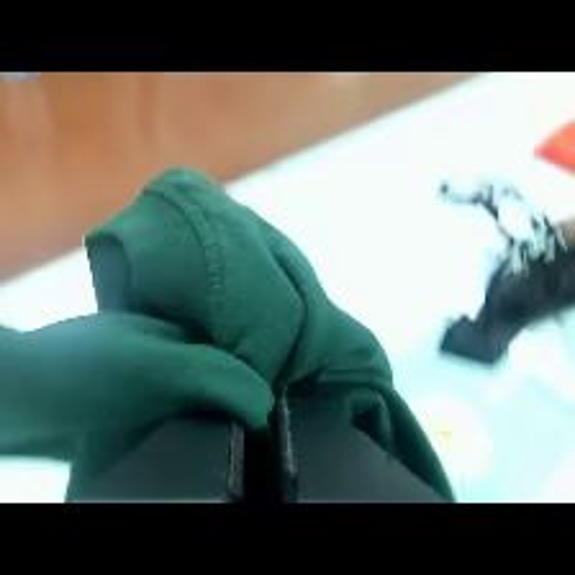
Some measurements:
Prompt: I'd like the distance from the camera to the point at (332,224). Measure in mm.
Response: 946 mm

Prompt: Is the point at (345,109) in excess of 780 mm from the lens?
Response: yes

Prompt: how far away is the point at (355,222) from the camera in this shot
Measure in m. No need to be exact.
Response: 0.96 m

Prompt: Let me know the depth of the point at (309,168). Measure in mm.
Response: 1021 mm

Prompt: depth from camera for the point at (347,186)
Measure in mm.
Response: 1014 mm

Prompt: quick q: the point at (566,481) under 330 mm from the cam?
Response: no

